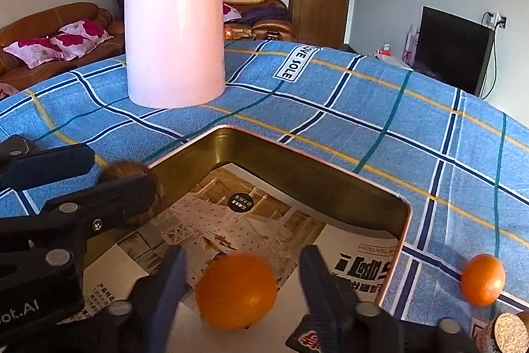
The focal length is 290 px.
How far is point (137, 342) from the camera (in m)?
0.062
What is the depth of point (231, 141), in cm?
22.7
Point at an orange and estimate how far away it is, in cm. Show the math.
Position in the image: (236, 292)
Opposite edges: (195, 291), (277, 291)
Span in pixels = 277 - 195 = 82 px
Actual span ~ 3.8 cm
Distance from the camera = focal length * actual span / span in pixels = 290 * 3.8 / 82 = 13.4 cm
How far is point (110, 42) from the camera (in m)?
2.396
